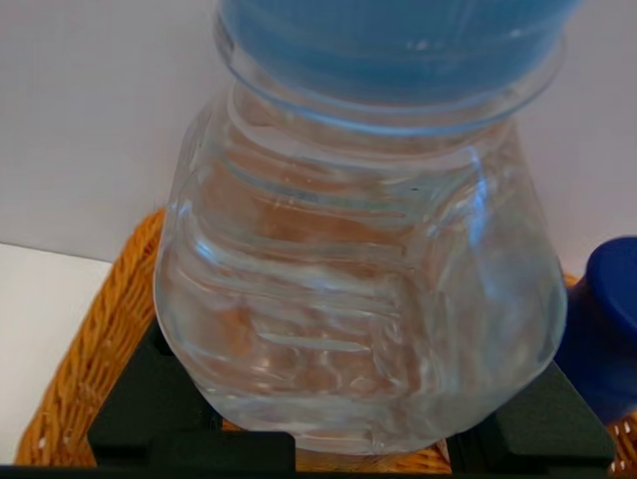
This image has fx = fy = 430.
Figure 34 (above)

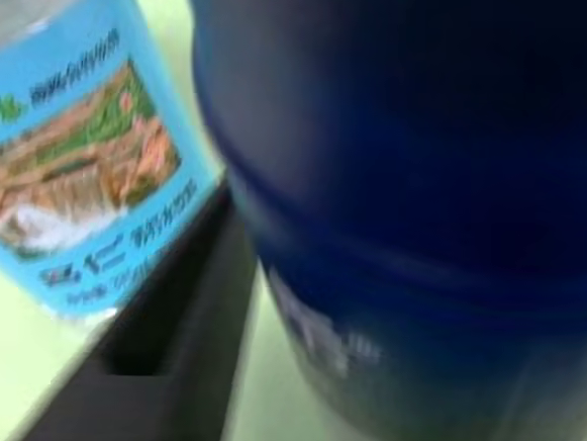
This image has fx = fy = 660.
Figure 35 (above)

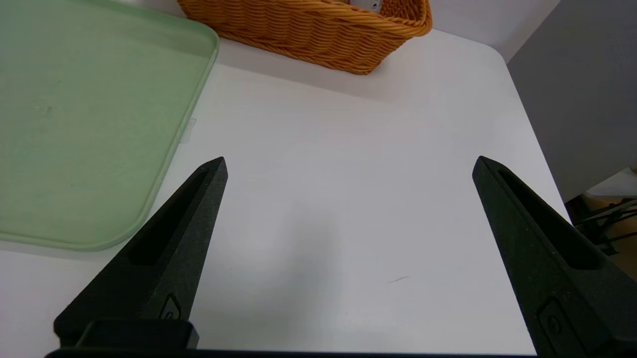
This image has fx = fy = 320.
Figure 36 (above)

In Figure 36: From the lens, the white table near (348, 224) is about 272 mm away.
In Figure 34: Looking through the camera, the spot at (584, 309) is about 149 mm away.
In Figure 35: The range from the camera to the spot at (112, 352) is 84 mm.
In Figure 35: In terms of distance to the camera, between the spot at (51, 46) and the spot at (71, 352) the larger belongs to the spot at (71, 352).
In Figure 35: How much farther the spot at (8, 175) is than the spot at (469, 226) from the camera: 77 mm.
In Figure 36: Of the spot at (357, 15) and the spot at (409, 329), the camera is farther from the spot at (357, 15).
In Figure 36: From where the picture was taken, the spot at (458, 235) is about 292 mm away.
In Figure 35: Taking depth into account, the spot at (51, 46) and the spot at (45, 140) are 19 mm apart.
